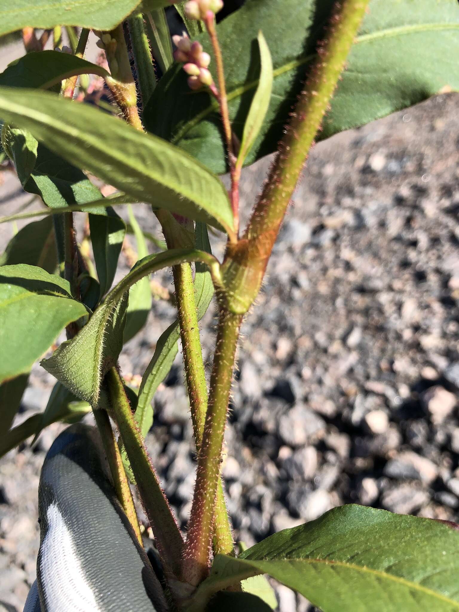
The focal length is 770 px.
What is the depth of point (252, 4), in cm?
18.5
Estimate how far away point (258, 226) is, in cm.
17.7
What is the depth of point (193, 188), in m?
0.16
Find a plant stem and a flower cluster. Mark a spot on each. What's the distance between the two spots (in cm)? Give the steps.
Plant stem: at (211, 452), depth ≈ 19.3 cm
Flower cluster: at (193, 61), depth ≈ 18.3 cm
Difference in the image plane ≈ 9.5 cm
Depth difference = 19.3 - 18.3 = 1.0 cm
Straight-line distance = √(difference in the image plane² + depth difference²) = √(9.5² + 1.0²) = 9.6 cm
